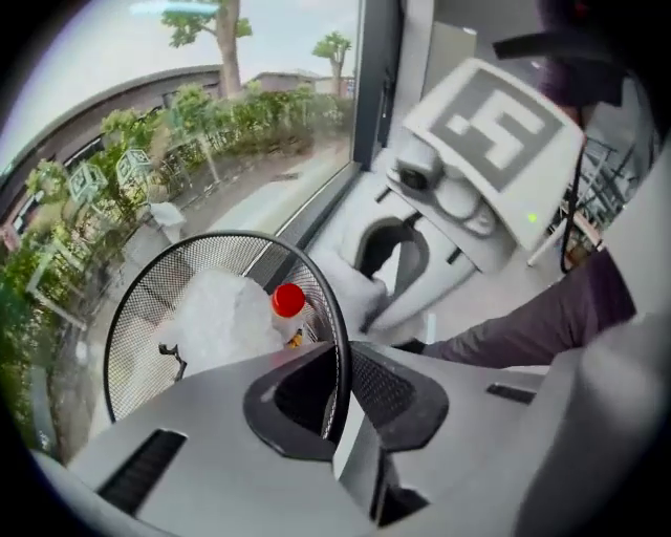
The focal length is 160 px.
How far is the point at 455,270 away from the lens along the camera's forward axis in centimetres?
8.3

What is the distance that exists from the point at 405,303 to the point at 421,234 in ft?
0.154

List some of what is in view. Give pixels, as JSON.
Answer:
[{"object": "trash bin", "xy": [327, 307]}]

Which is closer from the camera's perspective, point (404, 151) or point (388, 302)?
point (404, 151)

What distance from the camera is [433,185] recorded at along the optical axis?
7.7 cm

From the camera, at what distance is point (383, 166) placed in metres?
0.847

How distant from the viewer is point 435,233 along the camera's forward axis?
0.294ft

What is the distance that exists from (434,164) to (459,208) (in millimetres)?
27

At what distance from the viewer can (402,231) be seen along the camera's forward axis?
118 mm

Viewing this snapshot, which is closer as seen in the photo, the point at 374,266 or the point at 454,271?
the point at 454,271

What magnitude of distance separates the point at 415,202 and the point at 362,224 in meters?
0.043

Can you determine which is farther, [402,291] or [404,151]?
[402,291]

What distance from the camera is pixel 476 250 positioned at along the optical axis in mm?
74

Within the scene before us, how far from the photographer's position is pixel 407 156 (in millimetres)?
71

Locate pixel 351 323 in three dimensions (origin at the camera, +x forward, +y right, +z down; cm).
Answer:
(11.3, 0.9, 4.3)

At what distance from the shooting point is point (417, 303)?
0.315ft

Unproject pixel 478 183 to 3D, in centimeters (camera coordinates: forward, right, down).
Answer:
(5.3, 6.3, -3.8)

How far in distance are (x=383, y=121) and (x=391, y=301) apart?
1.554 metres
